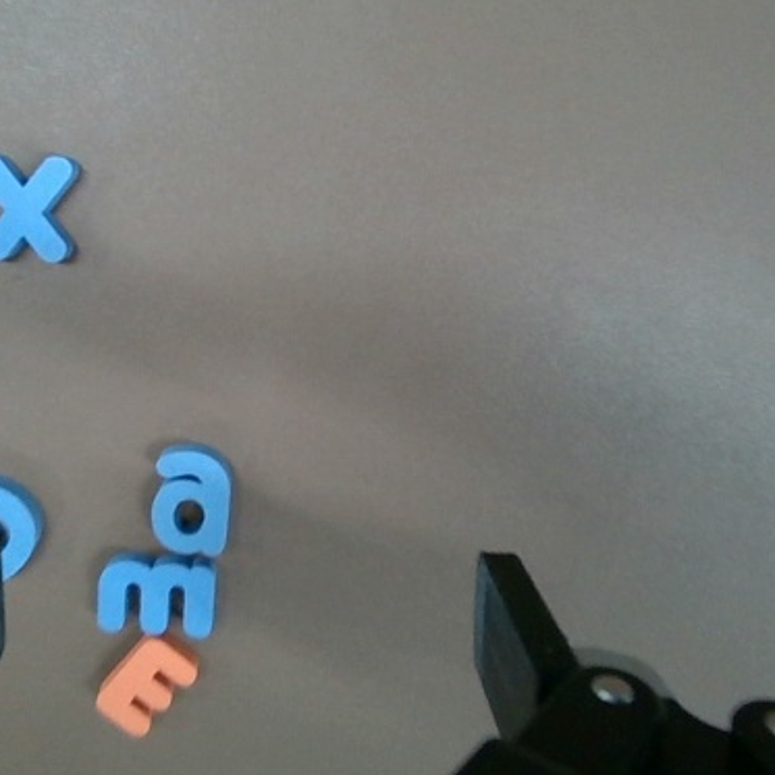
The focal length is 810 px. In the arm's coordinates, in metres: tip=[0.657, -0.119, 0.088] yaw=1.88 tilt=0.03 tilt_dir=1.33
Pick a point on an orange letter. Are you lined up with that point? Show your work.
Orange letter: at (140, 686)
Where the gripper would land: (250, 450)
Error right in the picture ~ -0.037 m
Error up in the picture ~ -0.076 m
Picture right, in the arm's axes = (cos(yaw), sin(yaw)) = (cos(1.88), sin(1.88)) = (-0.304, 0.953)
Picture up, in the arm's axes = (-sin(yaw), cos(yaw)) = (-0.953, -0.304)
Move = error right * picture right + error up * picture up = -0.037 * (-0.304, 0.953) + (-0.076) * (-0.953, -0.304) = (0.084, -0.012) m
New position = tip + move = (0.657, -0.119) + (0.084, -0.012) = (0.741, -0.131) m
Distance to move = sqrt(0.084**2 + (-0.012)**2) = 0.085 m
Lined up (within 0.02 m)? 0.085 >= 0.02, so no
